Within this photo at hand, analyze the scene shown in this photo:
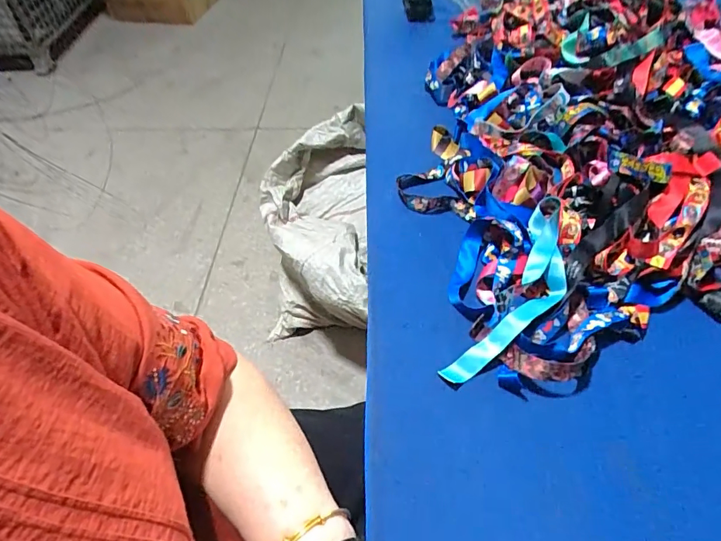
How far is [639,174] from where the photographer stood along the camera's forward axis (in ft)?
1.515

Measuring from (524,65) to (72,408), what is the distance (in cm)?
67.4

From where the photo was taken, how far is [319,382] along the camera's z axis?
1.207 m

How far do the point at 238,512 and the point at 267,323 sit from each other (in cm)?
97.8

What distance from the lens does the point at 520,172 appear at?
19.28 inches

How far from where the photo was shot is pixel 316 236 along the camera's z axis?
1.086 m

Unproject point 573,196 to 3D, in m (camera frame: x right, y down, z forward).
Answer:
(0.233, -0.081, 0.488)

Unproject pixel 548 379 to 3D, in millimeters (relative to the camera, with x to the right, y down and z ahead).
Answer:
(159, 92, 376)

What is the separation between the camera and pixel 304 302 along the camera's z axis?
122.0 cm

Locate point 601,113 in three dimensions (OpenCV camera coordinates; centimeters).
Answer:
(28.3, -18.4, 52.3)

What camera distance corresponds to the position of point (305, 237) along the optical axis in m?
1.095

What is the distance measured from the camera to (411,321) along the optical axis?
0.443 meters

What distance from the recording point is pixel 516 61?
655mm

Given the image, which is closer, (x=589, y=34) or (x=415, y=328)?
(x=415, y=328)

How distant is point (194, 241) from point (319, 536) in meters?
1.374

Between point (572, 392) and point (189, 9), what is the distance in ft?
8.245

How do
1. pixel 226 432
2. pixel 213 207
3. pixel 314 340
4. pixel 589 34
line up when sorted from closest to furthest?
pixel 226 432
pixel 589 34
pixel 314 340
pixel 213 207

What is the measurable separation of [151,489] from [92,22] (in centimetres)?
242.8

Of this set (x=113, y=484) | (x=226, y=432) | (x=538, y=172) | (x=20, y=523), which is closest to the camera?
(x=20, y=523)

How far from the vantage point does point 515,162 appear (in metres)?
0.492

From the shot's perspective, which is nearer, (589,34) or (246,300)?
(589,34)

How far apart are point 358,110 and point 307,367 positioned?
2.281 ft

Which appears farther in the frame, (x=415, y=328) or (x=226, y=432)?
(x=415, y=328)
